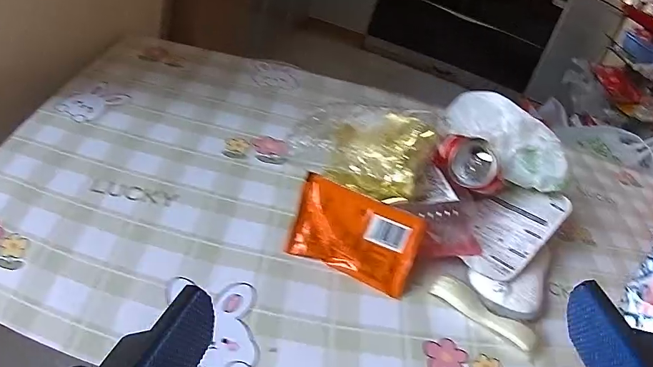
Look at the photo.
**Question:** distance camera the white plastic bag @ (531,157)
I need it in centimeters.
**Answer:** approximately 49.0 cm

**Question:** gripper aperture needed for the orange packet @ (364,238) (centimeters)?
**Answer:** approximately 7.3 cm

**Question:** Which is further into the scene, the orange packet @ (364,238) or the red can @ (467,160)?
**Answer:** the red can

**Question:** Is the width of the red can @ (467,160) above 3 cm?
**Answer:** yes

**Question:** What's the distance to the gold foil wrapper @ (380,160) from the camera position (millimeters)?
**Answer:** approximately 437 mm

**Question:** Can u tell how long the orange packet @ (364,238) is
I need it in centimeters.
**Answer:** approximately 11.7 cm

